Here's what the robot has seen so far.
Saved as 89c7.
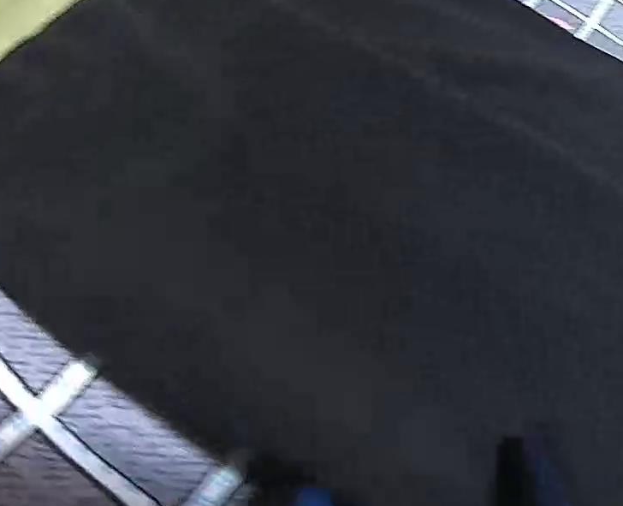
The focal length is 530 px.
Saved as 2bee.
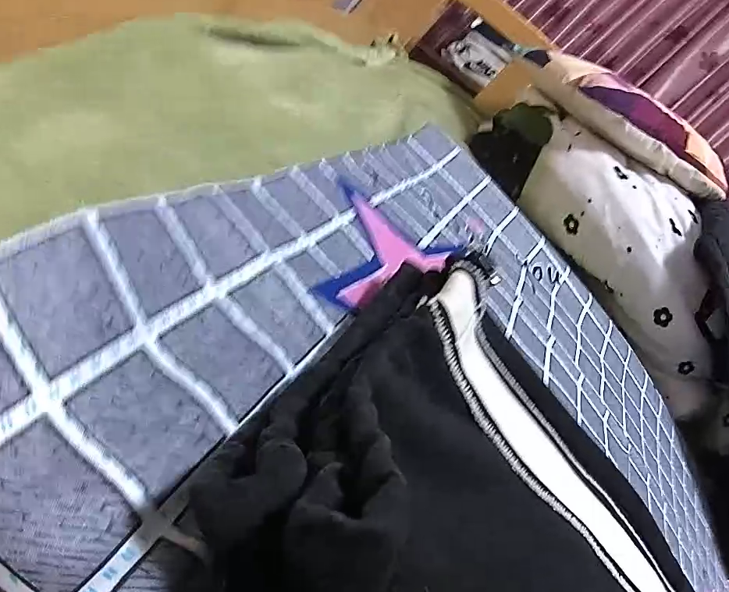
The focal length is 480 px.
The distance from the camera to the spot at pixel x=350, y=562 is 0.082 metres.
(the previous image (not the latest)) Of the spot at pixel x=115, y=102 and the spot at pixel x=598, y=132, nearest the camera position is the spot at pixel x=115, y=102.
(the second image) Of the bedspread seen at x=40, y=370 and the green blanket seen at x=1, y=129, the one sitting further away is the green blanket.
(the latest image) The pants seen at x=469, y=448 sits 0.185 metres from the camera.
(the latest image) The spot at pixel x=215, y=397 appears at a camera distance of 0.130 metres.
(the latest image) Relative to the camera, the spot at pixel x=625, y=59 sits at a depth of 1.854 metres.
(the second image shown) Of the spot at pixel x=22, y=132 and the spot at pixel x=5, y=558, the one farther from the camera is the spot at pixel x=22, y=132.
